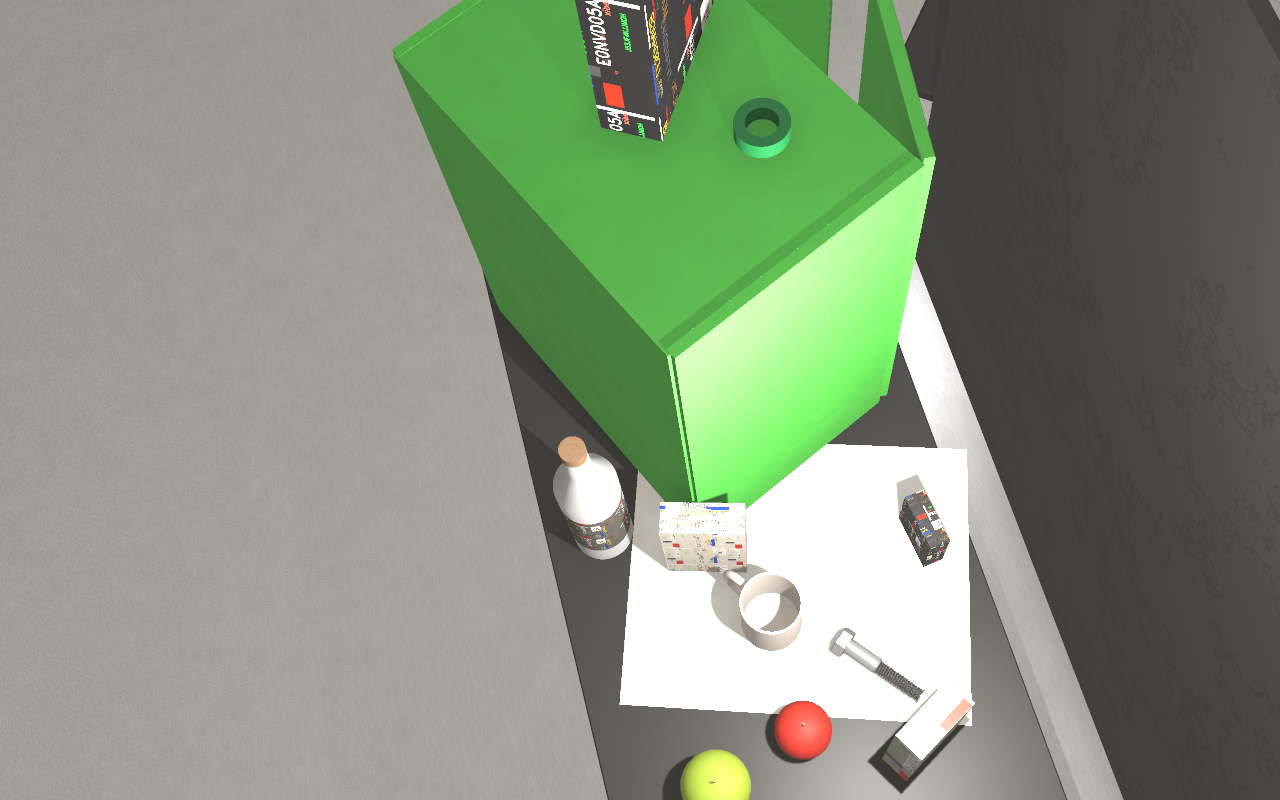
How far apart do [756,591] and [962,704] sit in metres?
0.310

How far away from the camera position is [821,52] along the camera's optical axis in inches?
60.87

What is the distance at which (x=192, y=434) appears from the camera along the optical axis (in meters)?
2.872

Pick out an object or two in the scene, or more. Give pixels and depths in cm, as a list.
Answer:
- bolt (873, 663): 161.3 cm
- mug (768, 608): 167.1 cm

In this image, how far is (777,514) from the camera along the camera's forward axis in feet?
5.642

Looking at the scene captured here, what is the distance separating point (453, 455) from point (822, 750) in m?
1.402

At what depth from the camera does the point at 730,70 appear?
1.297 meters

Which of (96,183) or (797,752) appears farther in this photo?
(96,183)

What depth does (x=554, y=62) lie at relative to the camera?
1.319m

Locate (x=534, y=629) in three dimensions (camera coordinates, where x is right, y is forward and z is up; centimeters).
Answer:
(-20.6, 264.5, -44.9)

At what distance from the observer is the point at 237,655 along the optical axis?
2679mm

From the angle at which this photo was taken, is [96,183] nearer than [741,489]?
No

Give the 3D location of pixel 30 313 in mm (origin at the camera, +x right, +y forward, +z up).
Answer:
(-1362, 3022, 193)

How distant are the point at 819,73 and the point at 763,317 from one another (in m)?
0.243

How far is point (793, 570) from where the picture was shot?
1690mm

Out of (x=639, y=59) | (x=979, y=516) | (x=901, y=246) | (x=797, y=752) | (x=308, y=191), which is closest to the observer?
(x=639, y=59)

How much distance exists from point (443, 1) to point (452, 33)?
79.48 inches

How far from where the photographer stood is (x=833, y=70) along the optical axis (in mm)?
3077
